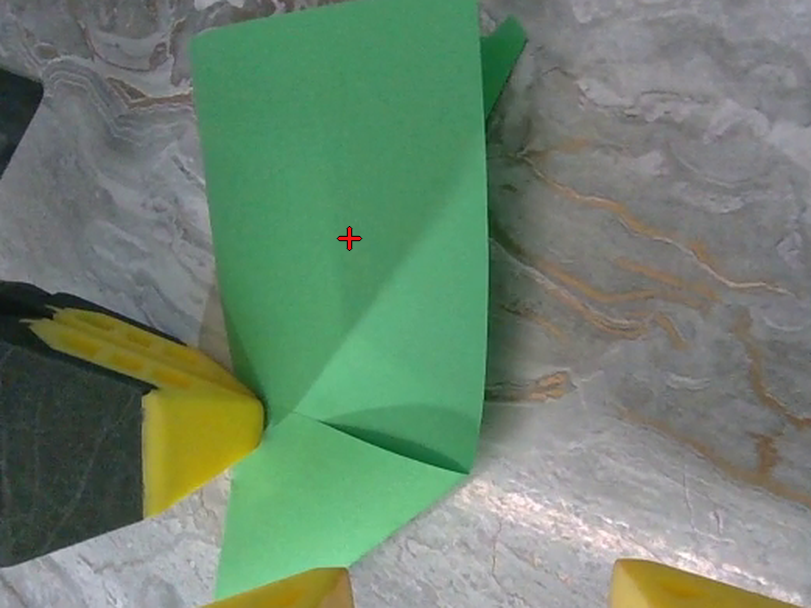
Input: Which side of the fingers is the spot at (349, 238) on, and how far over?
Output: 3.3 centimetres left
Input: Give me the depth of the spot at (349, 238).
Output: 15.4 centimetres
